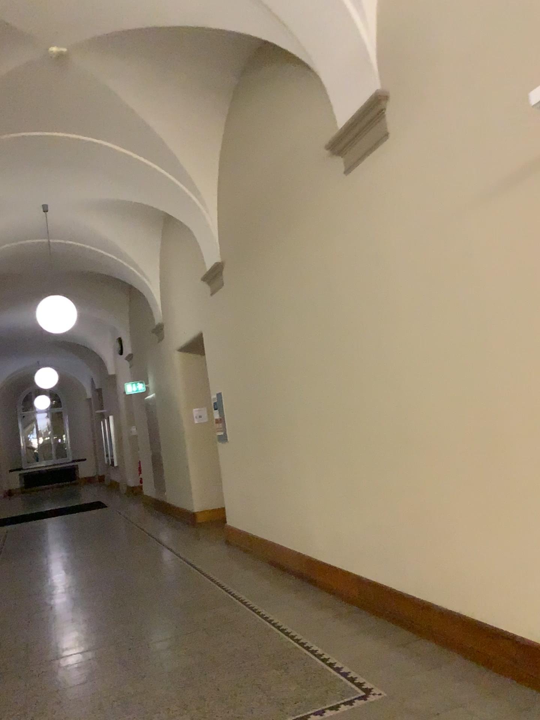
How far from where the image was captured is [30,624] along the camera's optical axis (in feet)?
15.2

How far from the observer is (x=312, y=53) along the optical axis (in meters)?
3.95

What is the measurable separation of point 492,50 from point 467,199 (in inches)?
26.7

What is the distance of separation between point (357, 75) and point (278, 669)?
145 inches

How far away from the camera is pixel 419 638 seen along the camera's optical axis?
3598 mm

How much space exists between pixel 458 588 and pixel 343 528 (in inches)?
51.9

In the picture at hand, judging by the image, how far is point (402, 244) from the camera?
356 centimetres

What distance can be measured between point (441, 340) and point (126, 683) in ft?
8.89

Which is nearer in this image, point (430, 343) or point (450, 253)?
point (450, 253)

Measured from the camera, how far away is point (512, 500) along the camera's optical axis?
9.54 ft

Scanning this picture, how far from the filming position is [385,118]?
362 centimetres

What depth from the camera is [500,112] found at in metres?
2.77

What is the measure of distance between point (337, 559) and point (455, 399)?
202 centimetres

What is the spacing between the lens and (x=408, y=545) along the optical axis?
377 centimetres

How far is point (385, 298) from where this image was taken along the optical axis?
378 cm

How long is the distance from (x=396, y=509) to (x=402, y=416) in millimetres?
629

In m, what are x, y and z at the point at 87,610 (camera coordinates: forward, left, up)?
(4.86, 1.48, -2.10)

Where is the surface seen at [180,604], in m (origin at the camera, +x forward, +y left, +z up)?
(4.80, 0.71, -2.03)

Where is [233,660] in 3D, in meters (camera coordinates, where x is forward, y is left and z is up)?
(3.60, 0.21, -1.86)

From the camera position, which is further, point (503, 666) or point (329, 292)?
point (329, 292)
